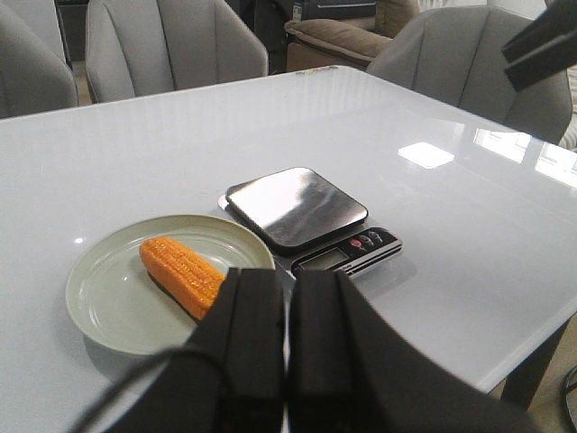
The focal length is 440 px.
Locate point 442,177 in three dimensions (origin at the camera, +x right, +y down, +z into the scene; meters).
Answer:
(0.241, -0.030, 0.699)

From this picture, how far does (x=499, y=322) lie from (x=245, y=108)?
613mm

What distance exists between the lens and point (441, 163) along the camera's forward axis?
0.738m

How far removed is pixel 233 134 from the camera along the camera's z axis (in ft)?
2.580

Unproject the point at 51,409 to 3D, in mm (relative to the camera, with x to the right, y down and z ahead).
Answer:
(-184, 164, 344)

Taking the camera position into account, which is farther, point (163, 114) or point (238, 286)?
point (163, 114)

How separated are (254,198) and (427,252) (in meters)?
0.220

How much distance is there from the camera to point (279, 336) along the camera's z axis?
0.278ft

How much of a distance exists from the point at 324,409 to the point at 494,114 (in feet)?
3.804

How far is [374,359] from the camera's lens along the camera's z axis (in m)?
0.073

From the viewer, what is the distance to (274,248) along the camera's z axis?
47.6cm

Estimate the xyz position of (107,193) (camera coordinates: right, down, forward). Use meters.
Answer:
(-0.247, -0.004, 0.605)

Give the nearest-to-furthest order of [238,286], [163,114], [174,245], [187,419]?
[187,419]
[238,286]
[174,245]
[163,114]

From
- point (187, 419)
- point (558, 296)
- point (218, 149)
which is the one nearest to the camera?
point (187, 419)

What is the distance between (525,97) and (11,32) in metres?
1.153

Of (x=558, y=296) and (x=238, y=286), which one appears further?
(x=558, y=296)

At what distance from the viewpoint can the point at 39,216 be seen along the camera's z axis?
0.553 metres

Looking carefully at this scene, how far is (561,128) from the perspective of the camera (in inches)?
39.66

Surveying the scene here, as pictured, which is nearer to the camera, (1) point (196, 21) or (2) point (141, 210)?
(2) point (141, 210)

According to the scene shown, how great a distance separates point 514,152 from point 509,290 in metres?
0.385

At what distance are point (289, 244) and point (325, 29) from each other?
1.599m

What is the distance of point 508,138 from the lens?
84.3 cm

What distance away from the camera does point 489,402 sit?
0.063 meters
